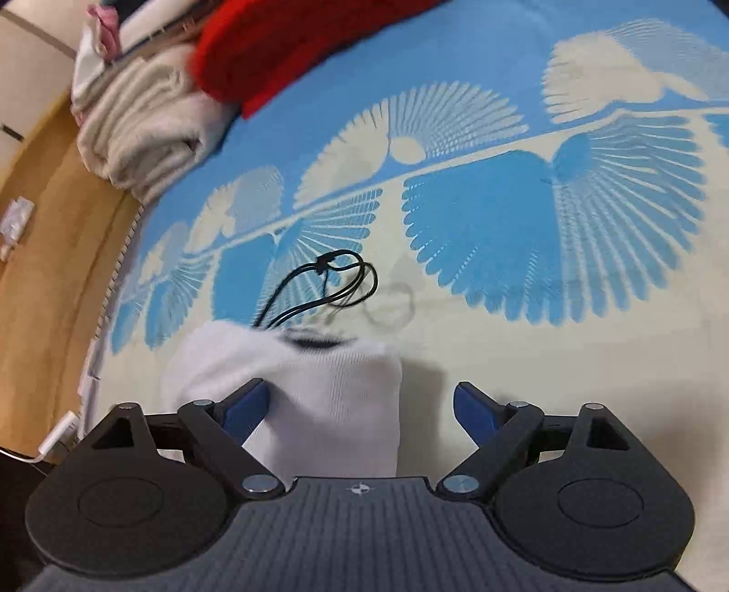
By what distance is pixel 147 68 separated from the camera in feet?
1.836

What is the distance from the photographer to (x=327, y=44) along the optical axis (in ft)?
1.716

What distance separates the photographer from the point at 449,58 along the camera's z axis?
34.0 cm

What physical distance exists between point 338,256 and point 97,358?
95.3 centimetres

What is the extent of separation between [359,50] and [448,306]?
0.547 meters

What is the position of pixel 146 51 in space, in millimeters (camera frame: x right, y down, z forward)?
(-537, -638, 538)

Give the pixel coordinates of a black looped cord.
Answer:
(328, 283)

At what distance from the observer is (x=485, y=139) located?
262mm

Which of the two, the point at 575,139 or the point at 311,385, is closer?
the point at 311,385

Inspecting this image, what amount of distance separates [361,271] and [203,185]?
1.916 ft

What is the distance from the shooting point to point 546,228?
0.672 ft

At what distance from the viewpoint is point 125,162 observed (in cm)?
76.8

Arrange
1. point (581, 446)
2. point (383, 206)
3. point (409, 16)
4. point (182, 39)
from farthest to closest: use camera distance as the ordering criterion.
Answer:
point (182, 39), point (409, 16), point (383, 206), point (581, 446)

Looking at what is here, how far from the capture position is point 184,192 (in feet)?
2.497

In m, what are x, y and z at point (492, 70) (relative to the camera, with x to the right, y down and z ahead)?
(0.142, -0.258, 0.287)

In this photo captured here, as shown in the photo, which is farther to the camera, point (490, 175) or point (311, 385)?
point (490, 175)

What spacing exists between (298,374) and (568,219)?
196mm

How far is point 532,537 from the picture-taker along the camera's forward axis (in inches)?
1.58

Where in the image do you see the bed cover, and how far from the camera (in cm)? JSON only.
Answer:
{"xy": [524, 205], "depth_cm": 22.1}

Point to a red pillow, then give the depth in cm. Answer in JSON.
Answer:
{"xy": [283, 46], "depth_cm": 51.6}
